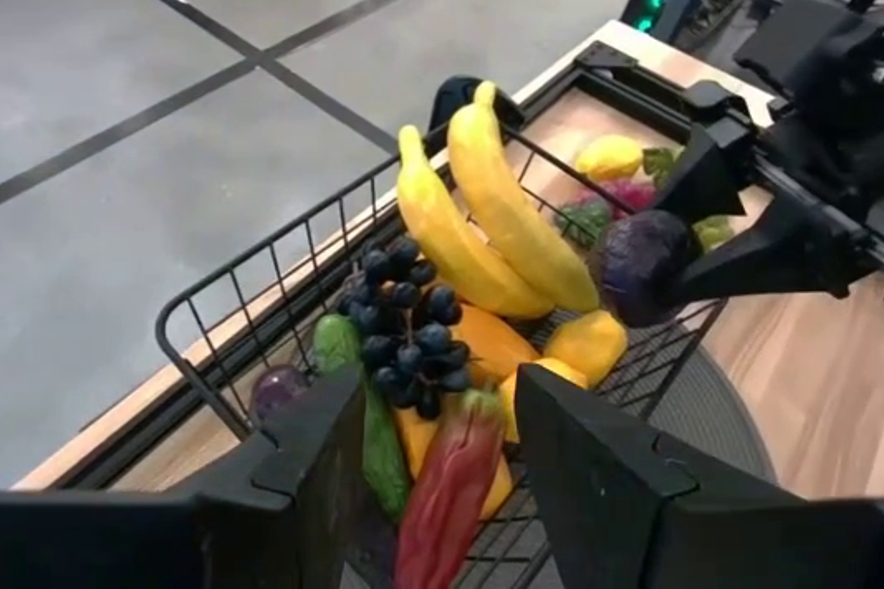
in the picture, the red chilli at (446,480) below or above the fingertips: Below.
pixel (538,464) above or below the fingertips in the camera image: Below.
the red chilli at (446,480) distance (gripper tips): 20 cm.
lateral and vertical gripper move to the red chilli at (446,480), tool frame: Right by 1 cm and down by 14 cm.
